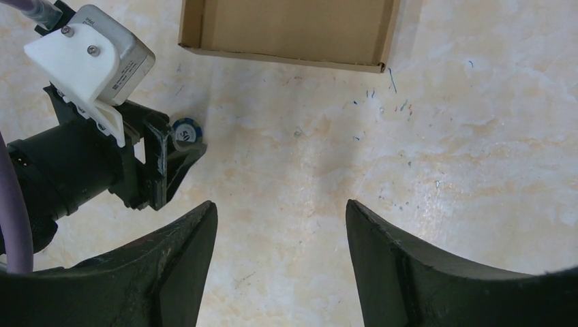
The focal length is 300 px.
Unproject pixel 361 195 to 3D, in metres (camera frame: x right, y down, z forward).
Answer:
(0.070, 0.030, 0.287)

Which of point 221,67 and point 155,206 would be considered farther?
point 221,67

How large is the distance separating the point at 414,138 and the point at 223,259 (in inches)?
9.37

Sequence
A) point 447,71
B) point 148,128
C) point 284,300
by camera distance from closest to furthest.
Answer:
point 148,128 < point 447,71 < point 284,300

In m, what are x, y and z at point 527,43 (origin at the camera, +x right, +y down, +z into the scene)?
(0.199, -0.102, 0.243)

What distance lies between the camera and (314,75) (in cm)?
29.0

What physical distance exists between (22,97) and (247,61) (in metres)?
0.325

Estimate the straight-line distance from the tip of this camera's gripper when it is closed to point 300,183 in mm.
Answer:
153

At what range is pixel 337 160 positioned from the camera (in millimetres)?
290

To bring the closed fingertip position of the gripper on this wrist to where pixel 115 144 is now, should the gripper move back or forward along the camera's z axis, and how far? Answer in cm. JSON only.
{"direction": "forward", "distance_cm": 5.1}

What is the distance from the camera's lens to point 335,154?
0.953 feet

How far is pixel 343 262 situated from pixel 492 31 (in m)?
0.248

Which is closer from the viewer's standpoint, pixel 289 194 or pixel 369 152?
pixel 369 152

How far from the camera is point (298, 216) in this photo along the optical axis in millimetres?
304

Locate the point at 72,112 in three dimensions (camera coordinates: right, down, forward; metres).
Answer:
(-0.150, -0.037, 0.202)

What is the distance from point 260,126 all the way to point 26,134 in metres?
0.336

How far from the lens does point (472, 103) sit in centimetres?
25.7

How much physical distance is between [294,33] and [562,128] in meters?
0.247

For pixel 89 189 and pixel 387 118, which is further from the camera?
pixel 387 118

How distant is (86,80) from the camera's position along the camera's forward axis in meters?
0.161

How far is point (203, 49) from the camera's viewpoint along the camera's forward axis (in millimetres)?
295

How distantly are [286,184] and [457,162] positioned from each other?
0.161 metres

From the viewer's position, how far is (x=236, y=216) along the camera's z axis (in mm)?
322

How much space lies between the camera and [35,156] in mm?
185

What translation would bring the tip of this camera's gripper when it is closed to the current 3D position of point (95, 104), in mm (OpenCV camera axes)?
(-108, -56, 20)

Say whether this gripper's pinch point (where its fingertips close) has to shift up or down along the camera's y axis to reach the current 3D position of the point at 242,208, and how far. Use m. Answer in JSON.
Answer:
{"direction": "down", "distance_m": 0.027}

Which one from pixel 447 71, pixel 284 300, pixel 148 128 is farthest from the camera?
pixel 284 300
